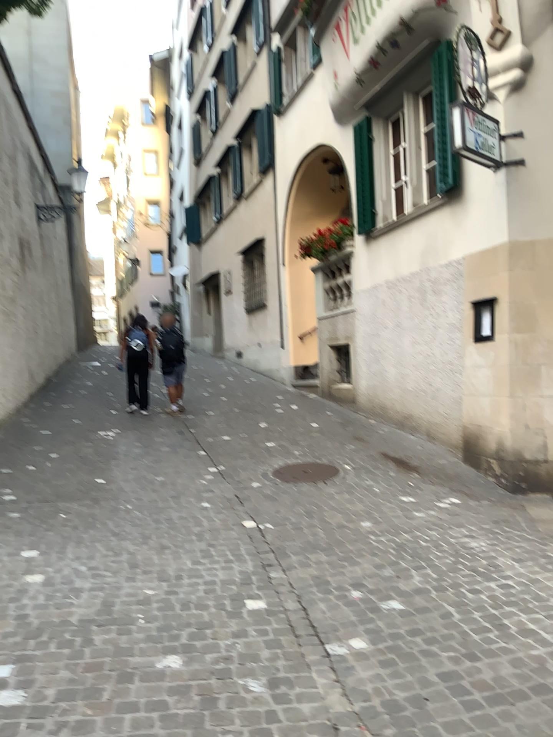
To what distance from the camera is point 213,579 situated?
360cm

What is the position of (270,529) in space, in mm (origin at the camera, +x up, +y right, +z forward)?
(-1251, -34, 4516)

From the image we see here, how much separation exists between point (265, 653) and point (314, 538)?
160cm

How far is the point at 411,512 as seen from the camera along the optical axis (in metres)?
4.82

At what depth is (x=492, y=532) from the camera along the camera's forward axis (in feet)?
14.1

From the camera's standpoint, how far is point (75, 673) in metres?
2.54

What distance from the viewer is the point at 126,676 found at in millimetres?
2533

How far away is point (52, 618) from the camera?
3.02 m

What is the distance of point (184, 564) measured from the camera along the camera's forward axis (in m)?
3.81

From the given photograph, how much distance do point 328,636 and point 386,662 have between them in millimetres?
346

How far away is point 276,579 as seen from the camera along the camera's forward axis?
11.9 feet

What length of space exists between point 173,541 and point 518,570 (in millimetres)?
2234

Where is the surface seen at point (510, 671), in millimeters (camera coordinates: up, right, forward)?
(-1282, 968, 2525)

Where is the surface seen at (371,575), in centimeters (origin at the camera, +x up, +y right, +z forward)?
(-128, 57, 363)

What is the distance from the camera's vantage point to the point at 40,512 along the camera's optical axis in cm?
484
